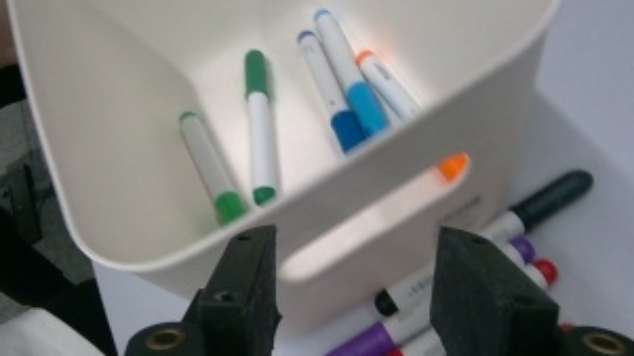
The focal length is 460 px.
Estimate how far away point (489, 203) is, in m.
0.22
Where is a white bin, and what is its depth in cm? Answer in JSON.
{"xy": [135, 43], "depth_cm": 32.4}
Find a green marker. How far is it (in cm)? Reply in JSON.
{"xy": [264, 148], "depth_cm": 30.8}
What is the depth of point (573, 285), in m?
0.23
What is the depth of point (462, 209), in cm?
20.4
